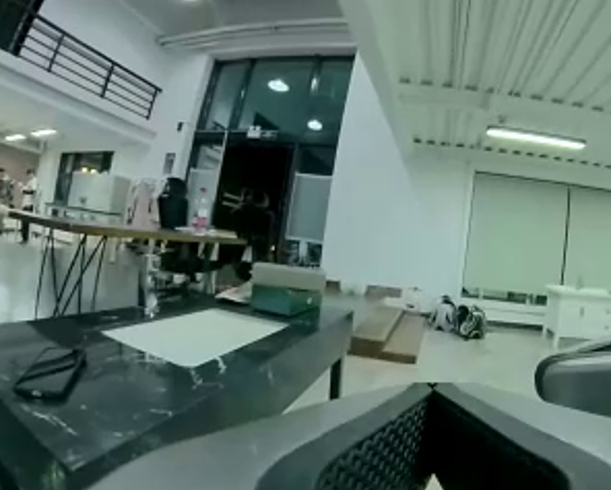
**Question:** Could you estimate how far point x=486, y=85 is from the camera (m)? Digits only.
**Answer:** 2.760

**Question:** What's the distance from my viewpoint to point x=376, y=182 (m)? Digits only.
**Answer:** 5.366

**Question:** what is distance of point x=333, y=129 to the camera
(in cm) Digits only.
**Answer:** 610.7

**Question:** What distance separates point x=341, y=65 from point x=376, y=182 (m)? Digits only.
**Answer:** 2.844

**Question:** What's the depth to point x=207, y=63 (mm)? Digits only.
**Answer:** 6920

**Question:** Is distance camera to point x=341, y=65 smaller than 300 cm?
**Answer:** Nope

